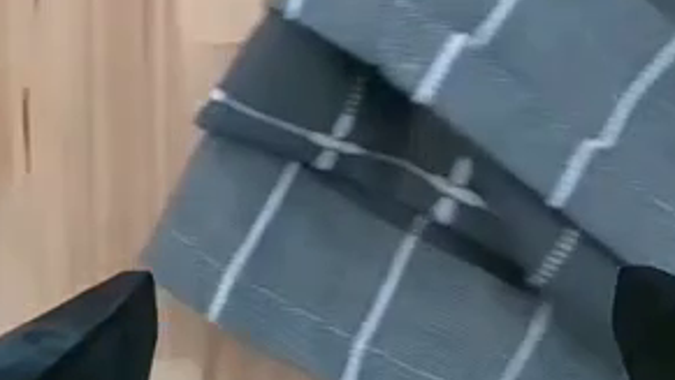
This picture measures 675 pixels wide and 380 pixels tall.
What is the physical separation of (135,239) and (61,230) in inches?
0.72

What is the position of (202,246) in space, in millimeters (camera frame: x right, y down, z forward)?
(-27, 11, 151)

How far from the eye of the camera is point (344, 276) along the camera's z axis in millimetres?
150

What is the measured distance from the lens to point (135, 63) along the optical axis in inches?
7.01

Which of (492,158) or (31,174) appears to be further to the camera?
(31,174)

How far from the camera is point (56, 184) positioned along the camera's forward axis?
177 mm

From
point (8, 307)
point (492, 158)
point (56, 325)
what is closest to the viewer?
point (56, 325)

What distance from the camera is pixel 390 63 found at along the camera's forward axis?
135mm

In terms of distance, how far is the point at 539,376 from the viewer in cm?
14.9

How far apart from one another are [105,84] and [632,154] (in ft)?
0.384

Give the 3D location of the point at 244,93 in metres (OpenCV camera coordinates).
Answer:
(-0.018, -0.019, 0.147)

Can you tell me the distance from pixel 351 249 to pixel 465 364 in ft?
0.104

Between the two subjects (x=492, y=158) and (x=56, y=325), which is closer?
(x=56, y=325)

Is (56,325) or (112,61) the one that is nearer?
(56,325)

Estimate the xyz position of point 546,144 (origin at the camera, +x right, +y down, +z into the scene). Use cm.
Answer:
(3.8, -0.8, 13.8)

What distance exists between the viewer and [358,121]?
0.484 ft

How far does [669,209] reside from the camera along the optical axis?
5.59 inches

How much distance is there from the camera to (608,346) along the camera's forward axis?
0.480 feet

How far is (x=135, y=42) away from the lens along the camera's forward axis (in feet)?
0.585

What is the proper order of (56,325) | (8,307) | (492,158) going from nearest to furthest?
1. (56,325)
2. (492,158)
3. (8,307)

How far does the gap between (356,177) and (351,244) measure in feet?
0.044

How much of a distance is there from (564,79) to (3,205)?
129 mm

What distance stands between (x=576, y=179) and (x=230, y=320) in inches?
2.83
